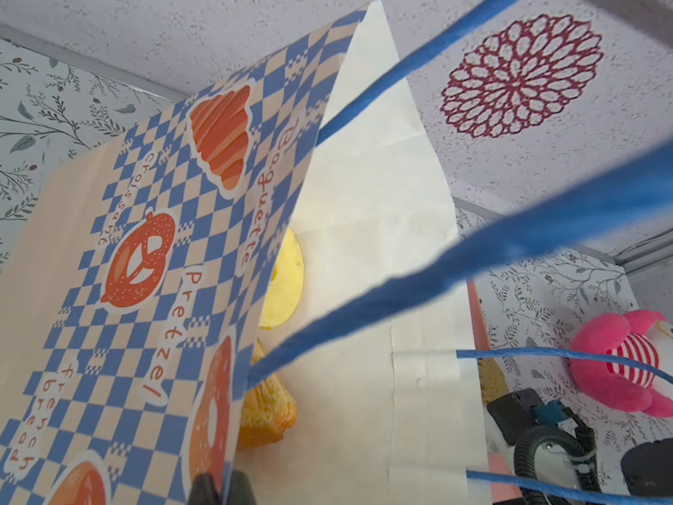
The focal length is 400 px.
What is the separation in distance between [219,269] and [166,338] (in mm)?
31

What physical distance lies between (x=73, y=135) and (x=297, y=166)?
423 millimetres

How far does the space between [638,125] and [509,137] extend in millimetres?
152

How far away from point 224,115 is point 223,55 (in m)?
0.406

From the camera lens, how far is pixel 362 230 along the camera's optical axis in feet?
0.991

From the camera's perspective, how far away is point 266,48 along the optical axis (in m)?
0.525

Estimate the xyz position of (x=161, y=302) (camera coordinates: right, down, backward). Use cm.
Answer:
(-6.9, 1.9, -14.7)

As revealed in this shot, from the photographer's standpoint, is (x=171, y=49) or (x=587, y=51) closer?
(x=171, y=49)

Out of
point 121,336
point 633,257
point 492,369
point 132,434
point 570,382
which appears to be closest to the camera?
point 132,434

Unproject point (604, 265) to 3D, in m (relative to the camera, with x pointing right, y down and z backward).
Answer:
(0.450, 0.023, -0.871)

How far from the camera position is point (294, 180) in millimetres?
122

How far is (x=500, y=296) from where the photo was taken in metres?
0.682

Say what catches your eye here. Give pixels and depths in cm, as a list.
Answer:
- paper bag (119, 315): 15.6 cm

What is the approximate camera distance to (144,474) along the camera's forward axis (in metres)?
0.110

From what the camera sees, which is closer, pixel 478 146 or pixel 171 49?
pixel 171 49

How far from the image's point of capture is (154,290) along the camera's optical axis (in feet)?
0.501

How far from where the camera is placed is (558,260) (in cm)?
80.5

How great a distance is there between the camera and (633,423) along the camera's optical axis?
2.302 ft
